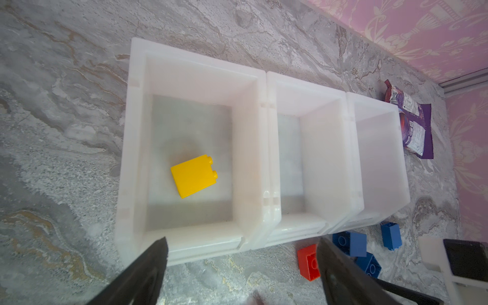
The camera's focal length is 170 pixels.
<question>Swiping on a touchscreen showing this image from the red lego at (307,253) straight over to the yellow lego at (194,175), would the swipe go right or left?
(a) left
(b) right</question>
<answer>(a)</answer>
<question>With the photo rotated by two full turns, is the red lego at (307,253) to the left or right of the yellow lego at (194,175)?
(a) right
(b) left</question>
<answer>(a)</answer>
